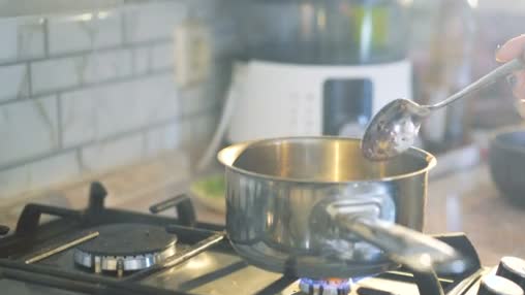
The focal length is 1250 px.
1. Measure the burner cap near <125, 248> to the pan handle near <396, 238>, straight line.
It's about 28.3 cm.
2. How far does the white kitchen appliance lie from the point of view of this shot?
That's 140.6 cm.
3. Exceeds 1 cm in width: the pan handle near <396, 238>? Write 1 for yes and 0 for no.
1
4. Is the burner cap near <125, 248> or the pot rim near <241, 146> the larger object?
The pot rim, in real size.
